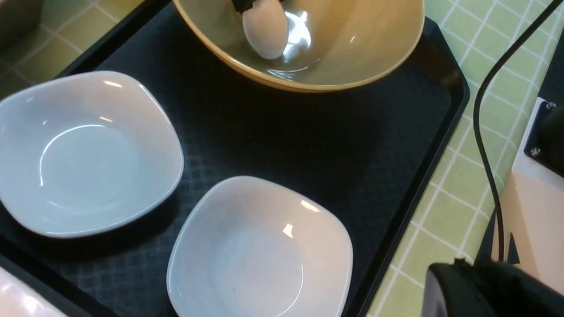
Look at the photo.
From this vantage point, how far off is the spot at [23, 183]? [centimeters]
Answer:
34.5
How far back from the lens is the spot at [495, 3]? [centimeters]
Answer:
59.7
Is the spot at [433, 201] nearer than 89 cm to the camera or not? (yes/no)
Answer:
yes
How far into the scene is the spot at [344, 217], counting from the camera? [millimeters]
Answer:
405
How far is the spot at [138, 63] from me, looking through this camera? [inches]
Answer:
17.0
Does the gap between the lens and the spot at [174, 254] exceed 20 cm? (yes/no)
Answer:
yes
